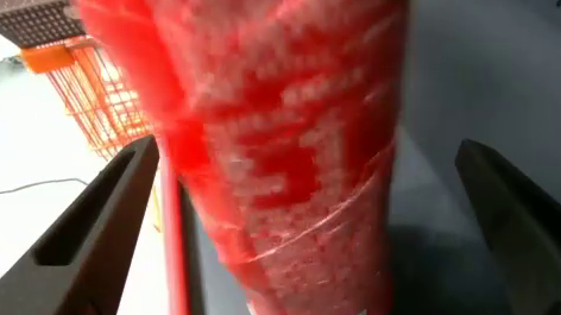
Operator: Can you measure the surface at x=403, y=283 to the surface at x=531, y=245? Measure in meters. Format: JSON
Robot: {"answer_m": 0.118}
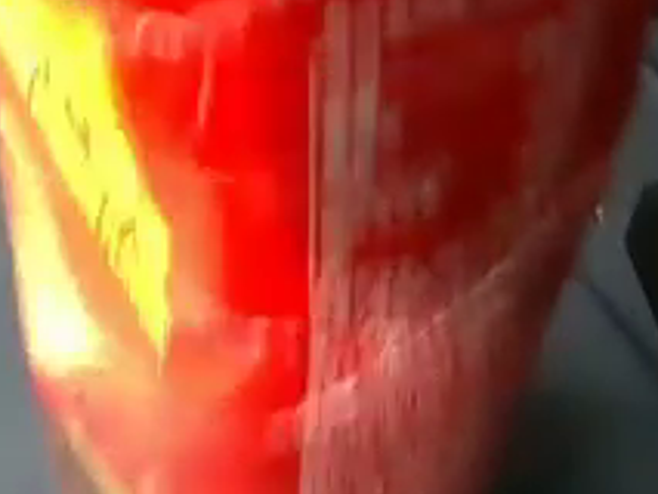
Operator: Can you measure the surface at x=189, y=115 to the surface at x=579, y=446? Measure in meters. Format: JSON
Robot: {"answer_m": 0.159}
